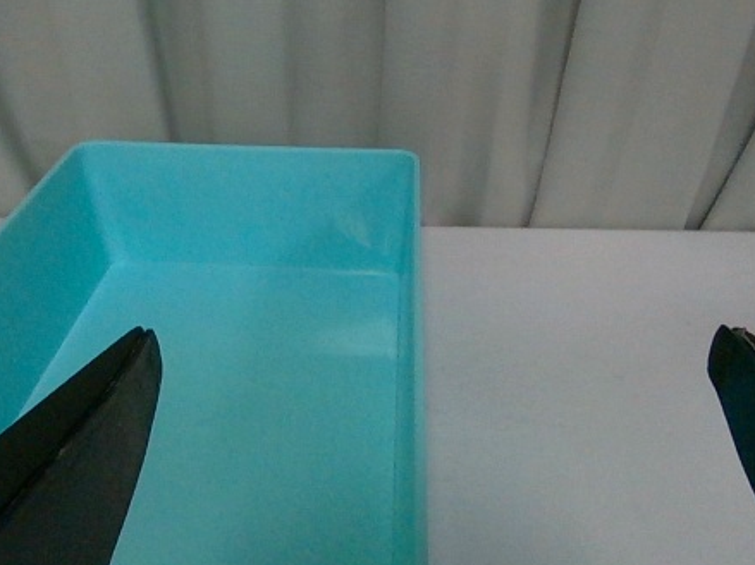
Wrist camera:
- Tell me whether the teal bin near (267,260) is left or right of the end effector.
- Left
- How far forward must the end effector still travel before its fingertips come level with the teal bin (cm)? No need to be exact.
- 34 cm
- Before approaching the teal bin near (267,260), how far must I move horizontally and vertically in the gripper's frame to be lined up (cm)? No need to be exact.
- Left by 8 cm and down by 24 cm
